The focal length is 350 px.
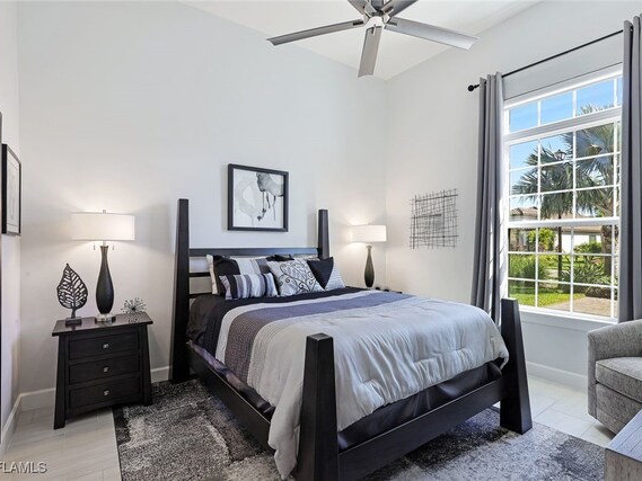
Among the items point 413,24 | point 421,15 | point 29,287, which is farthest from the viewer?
point 421,15

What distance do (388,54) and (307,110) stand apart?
3.95 feet

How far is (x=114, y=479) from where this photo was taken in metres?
1.86

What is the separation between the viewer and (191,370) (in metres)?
3.20

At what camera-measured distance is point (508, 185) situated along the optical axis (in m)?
3.62

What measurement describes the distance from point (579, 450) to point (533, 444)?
24 cm

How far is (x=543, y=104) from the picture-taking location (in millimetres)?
3315

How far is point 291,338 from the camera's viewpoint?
1.73 meters

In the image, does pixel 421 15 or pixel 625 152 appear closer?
pixel 625 152

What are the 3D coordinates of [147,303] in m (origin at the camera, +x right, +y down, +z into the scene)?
(-1.57, 0.57, 3.21)

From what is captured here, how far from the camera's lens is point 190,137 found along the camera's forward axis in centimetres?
343

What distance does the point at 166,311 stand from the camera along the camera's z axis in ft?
10.8

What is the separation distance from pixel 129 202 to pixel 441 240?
3.30 meters

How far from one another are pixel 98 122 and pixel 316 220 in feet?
7.68

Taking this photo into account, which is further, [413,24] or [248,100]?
[248,100]

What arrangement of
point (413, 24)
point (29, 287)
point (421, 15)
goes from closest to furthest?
point (413, 24)
point (29, 287)
point (421, 15)

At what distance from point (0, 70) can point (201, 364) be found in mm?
2351

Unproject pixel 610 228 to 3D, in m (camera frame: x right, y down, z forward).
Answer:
(2.43, -0.10, 2.88)

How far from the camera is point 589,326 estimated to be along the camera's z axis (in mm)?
2885

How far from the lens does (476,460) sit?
1.95 meters

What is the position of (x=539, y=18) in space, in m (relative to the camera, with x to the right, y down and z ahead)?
(2.04, -2.07, 3.22)

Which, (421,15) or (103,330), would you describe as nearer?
(103,330)

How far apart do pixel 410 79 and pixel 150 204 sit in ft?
11.5
